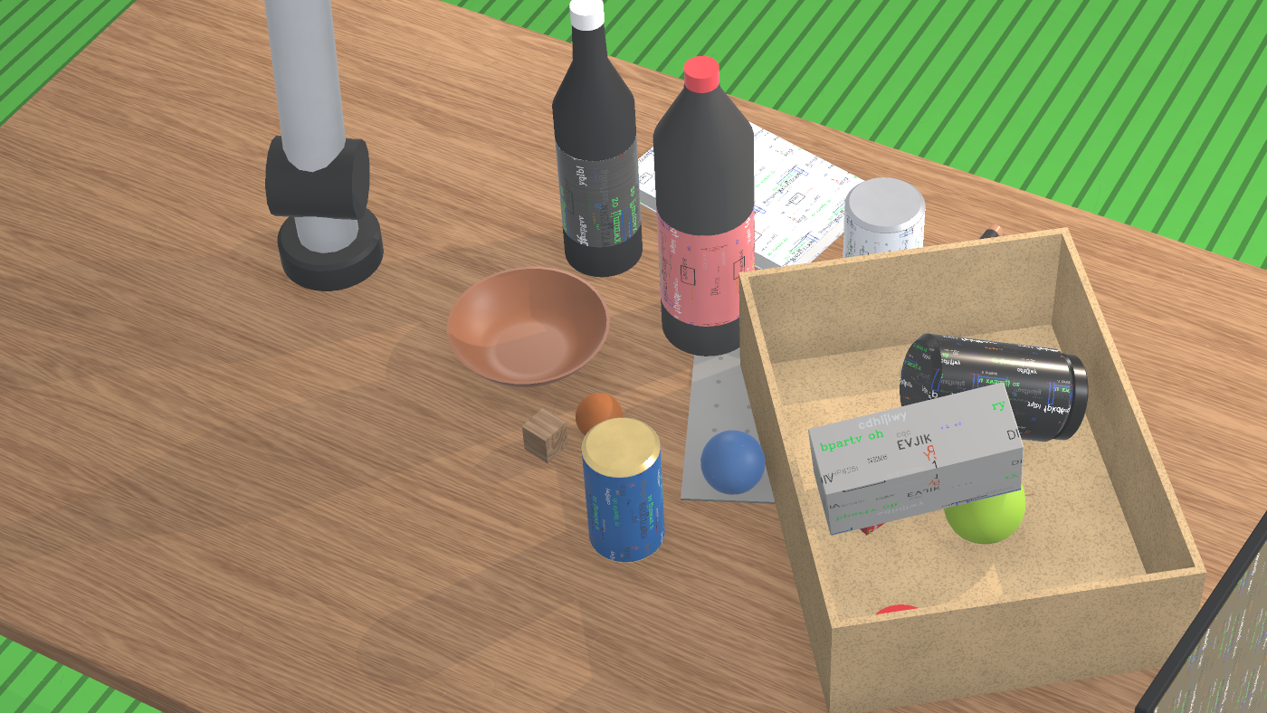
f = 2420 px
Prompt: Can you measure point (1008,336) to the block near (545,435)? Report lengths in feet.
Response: It comes to 1.5 feet.

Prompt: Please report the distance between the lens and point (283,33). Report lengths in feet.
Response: That's 7.1 feet.

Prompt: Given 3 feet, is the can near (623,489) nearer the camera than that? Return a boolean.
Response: False

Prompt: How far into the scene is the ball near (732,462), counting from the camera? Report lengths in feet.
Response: Its depth is about 6.9 feet.

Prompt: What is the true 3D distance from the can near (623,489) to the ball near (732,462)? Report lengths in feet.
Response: 0.4 feet or so.

